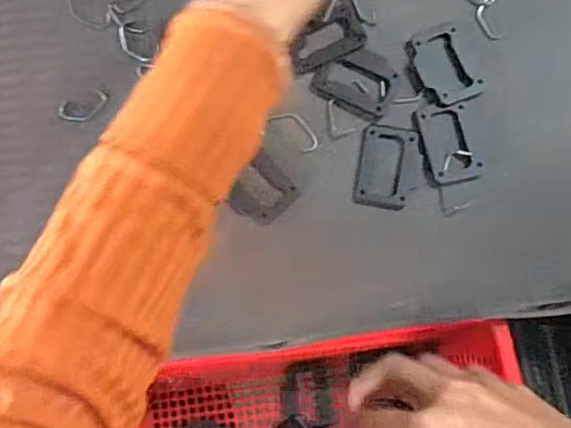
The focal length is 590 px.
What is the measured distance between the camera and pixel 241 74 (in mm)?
274

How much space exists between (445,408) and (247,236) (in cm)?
15.6

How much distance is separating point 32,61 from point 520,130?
327 mm

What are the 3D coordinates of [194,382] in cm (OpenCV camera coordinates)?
(-7.7, 14.2, 49.0)

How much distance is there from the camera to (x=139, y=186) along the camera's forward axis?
26.0 centimetres

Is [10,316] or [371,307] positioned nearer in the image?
[10,316]

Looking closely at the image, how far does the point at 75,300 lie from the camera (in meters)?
0.247

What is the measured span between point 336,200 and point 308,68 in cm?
8.9

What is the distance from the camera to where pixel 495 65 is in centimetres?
38.6

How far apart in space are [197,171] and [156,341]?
0.084m

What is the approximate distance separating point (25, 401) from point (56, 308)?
0.038 metres

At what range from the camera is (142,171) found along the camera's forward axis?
0.851 ft

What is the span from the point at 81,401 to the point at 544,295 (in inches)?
11.16

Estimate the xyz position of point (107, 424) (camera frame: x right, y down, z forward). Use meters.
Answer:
(-0.080, 0.095, 0.260)

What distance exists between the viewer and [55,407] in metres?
0.241

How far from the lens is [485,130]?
381 millimetres

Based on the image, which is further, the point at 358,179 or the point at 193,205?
the point at 358,179

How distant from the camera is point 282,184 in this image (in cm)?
37.5

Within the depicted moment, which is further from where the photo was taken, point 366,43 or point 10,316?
point 366,43

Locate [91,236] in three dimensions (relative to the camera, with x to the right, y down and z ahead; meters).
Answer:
(-0.086, 0.010, 0.255)

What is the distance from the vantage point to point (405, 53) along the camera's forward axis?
15.29 inches
